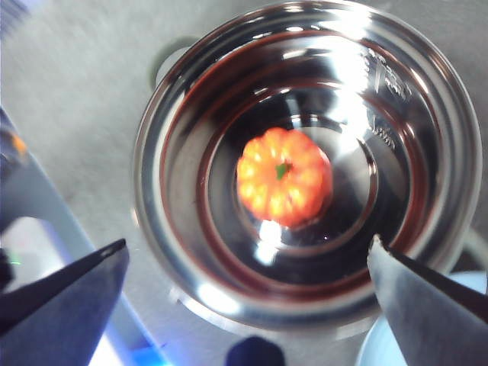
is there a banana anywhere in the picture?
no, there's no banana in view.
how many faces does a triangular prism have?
five faces
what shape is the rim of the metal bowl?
round, like a circle
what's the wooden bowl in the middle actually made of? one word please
metal
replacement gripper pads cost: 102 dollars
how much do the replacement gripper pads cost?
the replacement gripper pads cost 102 dollars.
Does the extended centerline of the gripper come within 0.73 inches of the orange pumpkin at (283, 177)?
No.
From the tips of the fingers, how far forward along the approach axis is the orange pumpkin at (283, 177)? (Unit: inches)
5.1 inches.
